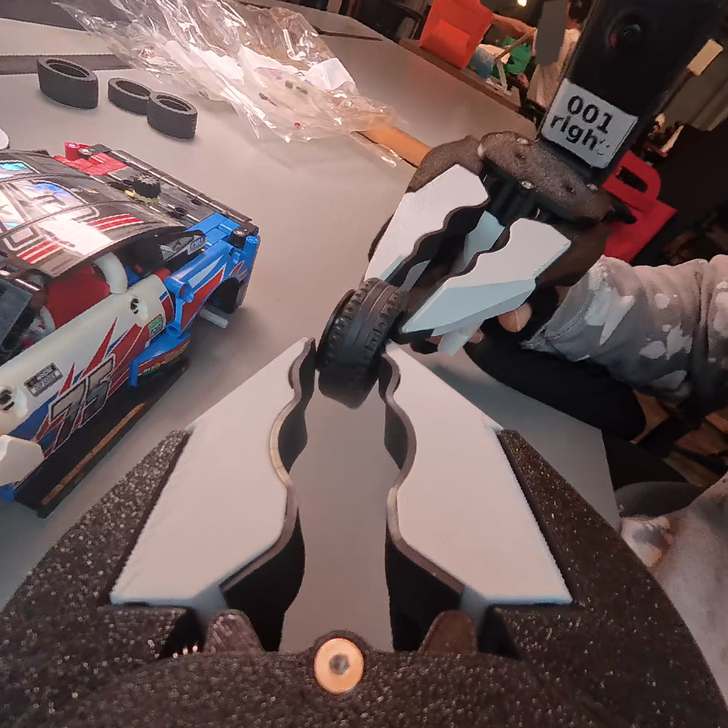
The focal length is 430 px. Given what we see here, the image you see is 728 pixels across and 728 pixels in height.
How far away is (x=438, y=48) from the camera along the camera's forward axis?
2.455m

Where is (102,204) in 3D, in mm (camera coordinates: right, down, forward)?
(-111, -66, 184)

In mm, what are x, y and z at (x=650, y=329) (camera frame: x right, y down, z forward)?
(235, -25, 363)

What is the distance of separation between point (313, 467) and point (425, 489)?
0.469 feet

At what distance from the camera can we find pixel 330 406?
0.250m

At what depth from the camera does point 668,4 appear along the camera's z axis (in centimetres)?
17.1

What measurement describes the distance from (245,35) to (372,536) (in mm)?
604

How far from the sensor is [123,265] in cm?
18.7

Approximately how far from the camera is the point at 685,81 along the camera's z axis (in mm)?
5283

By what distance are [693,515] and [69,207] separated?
1.222ft

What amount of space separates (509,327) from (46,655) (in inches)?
7.90

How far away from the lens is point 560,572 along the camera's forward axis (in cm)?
6.5

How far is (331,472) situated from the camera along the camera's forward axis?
21.6 cm

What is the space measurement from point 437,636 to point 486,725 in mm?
12

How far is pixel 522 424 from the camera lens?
0.317m

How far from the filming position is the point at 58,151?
322 mm

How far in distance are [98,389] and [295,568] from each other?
0.139 meters

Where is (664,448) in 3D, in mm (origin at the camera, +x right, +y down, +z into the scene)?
(477, 141, 690)
